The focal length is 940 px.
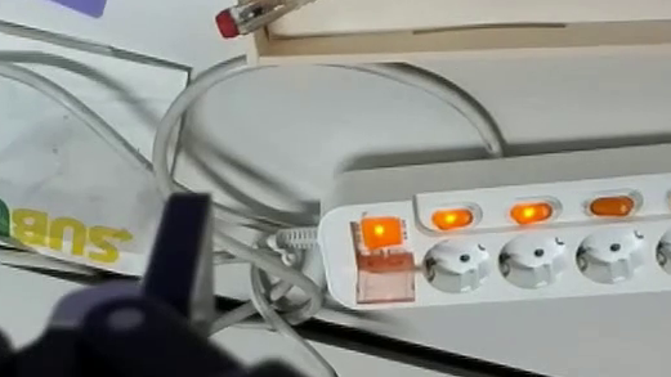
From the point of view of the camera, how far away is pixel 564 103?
1.727ft

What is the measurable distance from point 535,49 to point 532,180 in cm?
7.2

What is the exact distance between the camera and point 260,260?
57.4 cm

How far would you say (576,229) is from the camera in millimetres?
522

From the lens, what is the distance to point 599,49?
48.8 cm

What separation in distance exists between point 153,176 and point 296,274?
10.6cm

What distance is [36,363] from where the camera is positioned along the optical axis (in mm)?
114

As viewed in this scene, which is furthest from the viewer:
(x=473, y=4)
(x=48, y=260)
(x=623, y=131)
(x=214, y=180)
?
(x=48, y=260)

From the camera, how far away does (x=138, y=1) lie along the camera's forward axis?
1.709 feet

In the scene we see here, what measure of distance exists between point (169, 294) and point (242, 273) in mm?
488

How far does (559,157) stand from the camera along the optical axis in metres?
0.53

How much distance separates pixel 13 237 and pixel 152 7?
7.32 inches

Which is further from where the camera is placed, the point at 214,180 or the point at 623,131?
the point at 214,180

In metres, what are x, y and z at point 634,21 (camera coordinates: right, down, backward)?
(0.155, -0.088, -0.494)

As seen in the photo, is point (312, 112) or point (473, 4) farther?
point (312, 112)

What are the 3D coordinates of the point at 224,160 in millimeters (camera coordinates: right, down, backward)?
(-67, -17, -570)

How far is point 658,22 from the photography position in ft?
1.61

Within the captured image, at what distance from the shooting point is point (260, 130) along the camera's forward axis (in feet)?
1.83

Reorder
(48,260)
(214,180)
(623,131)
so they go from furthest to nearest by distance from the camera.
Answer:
(48,260) > (214,180) > (623,131)

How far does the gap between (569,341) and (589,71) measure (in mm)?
196

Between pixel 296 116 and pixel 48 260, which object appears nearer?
pixel 296 116

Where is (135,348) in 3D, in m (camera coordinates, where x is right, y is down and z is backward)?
(-0.023, 0.018, -0.110)

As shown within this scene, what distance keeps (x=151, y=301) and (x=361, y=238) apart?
0.41 metres
